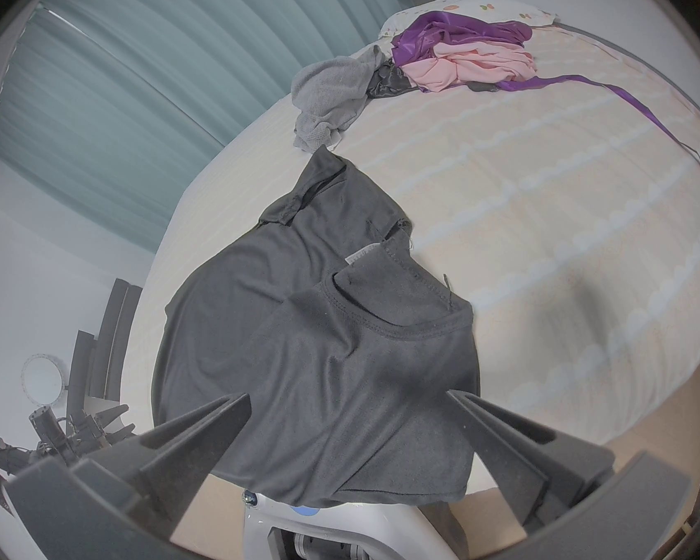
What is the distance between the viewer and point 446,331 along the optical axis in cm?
14.9

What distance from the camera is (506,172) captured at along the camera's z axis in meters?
0.18

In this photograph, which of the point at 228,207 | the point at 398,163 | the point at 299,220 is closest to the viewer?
the point at 398,163

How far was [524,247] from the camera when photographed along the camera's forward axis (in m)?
0.14

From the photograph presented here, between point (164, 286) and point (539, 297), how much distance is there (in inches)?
33.43

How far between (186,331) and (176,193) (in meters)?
1.87

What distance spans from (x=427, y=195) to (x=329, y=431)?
0.25 meters

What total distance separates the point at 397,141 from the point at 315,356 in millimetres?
302

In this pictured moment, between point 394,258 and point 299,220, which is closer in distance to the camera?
point 394,258

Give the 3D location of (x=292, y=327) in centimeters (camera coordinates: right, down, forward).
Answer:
(-6.2, 5.1, 22.5)

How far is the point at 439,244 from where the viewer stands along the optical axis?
18.5 cm

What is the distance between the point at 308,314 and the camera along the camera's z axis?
0.674 ft

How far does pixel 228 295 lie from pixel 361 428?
0.28 metres

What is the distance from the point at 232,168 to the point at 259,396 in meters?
0.76

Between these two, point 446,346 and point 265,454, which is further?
point 265,454

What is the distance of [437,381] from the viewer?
0.453 feet

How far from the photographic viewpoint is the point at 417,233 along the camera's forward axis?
200mm

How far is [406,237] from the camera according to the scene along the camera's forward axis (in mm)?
204

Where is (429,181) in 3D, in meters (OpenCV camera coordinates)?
(0.088, -0.109, 0.219)

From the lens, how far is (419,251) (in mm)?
192

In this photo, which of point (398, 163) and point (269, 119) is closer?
point (398, 163)

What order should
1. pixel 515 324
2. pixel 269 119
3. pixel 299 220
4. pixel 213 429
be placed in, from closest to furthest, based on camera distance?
pixel 213 429 → pixel 515 324 → pixel 299 220 → pixel 269 119

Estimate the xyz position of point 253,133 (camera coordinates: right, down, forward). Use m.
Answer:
(-0.411, -0.642, 0.775)
